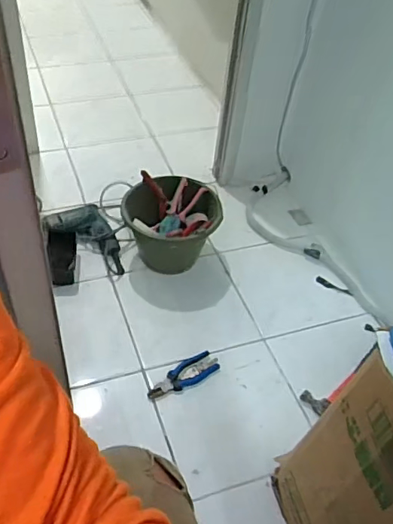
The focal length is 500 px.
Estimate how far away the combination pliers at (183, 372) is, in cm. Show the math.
Opposite edges: (147, 394), (219, 363)
Physical size parallel to the image plane: about 17.3 cm
Apparent size = sqrt((219 - 147)^2 + (394 - 363)^2) = 78 px
Distance = focal length * physical size / apparent size = 500 * 17.3 / 78 = 110.9 cm
